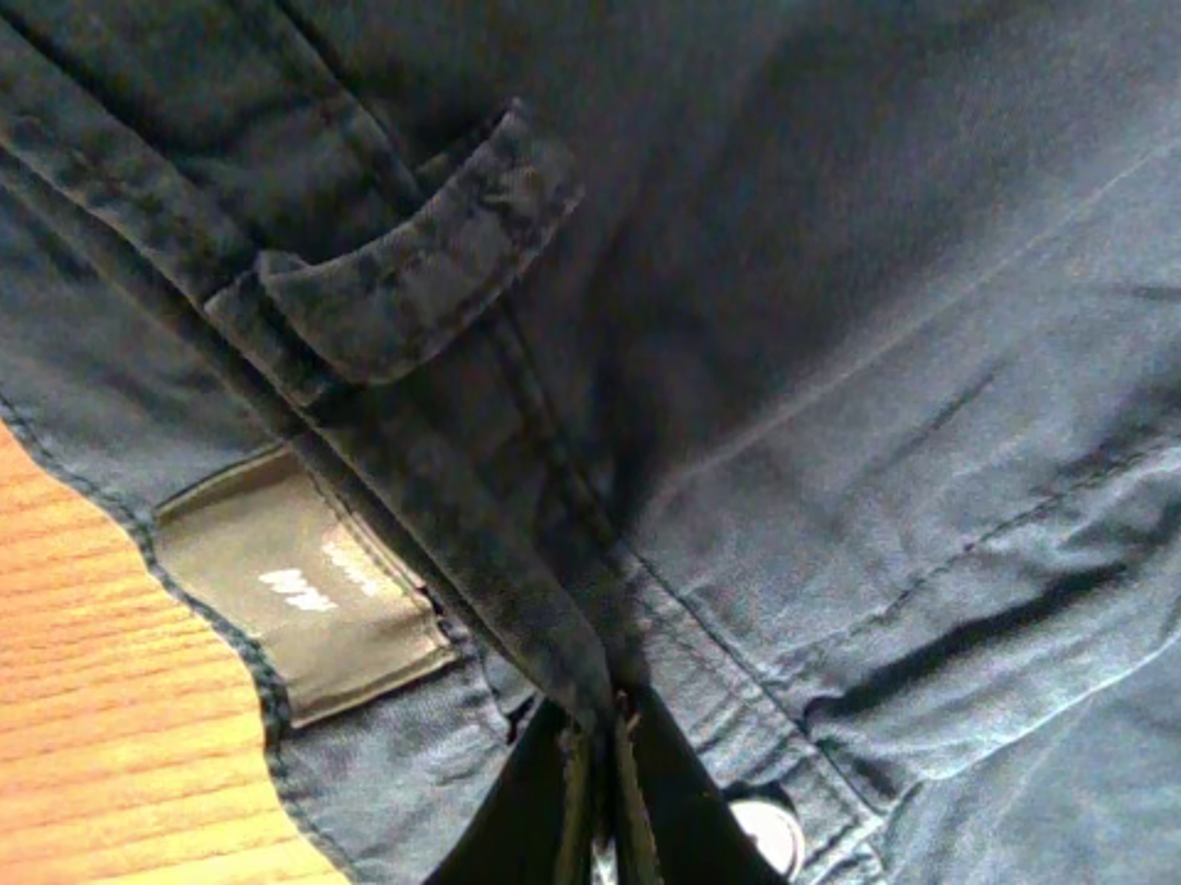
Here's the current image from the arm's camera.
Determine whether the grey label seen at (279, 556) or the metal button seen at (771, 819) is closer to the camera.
the grey label
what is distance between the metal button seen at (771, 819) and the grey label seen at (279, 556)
102 millimeters
